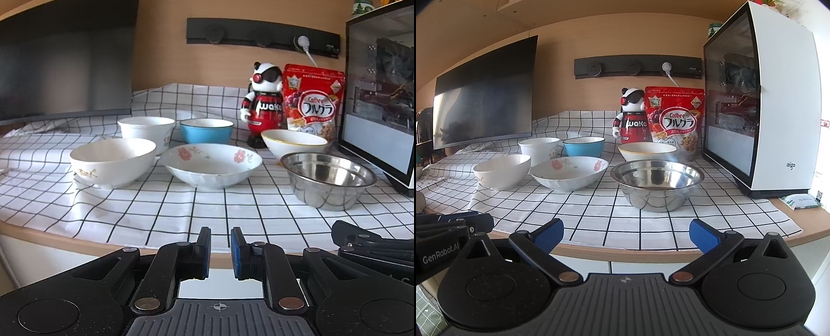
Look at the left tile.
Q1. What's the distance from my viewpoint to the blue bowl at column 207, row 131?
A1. 57.7 cm

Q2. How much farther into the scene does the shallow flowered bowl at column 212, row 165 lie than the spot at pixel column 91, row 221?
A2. 22.3 cm

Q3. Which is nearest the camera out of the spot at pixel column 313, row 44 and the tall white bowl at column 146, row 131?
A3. The tall white bowl at column 146, row 131

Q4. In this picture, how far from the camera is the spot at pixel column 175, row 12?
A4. 66.8 cm

